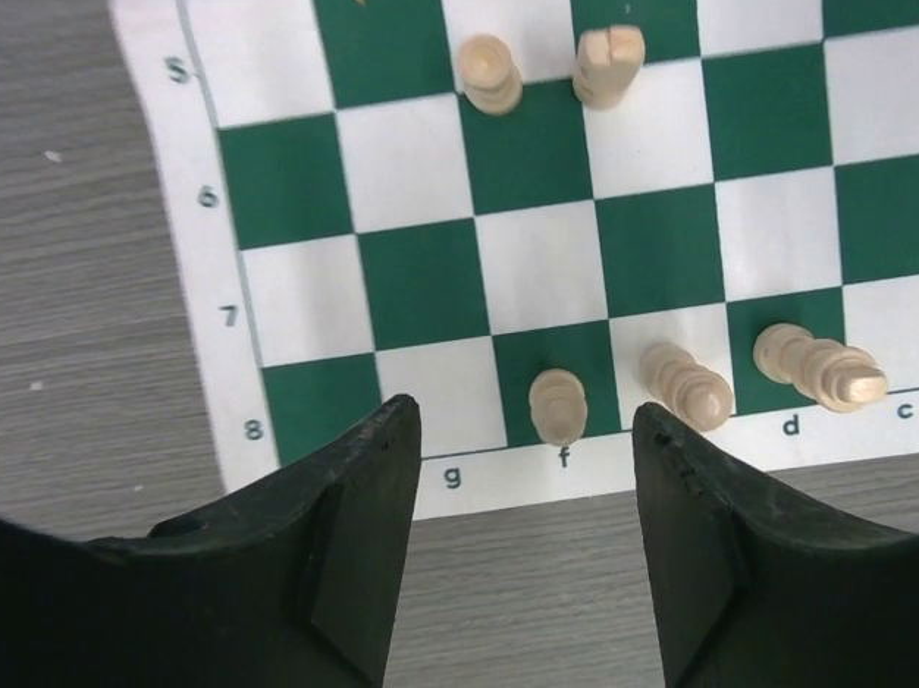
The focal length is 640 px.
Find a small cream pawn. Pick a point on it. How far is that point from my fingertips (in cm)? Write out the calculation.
Where the fingertips would meet: at (523, 416), depth ≈ 14.9 cm
Small cream pawn: at (558, 395), depth ≈ 18.1 cm
Ahead = object depth − fingertip depth = 18.1 − 14.9 = 3.2 cm
Right of the fingertips ≈ 0.9 cm
Down from the fingertips ≈ -0.2 cm
Distance = √(ahead² + right² + down²) = √(3.2² + 0.9² + (-0.2)²) = 3.3 cm
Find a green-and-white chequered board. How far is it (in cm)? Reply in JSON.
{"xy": [869, 160], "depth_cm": 19.2}
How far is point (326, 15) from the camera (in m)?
0.186
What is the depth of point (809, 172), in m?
0.193
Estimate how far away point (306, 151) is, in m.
0.191
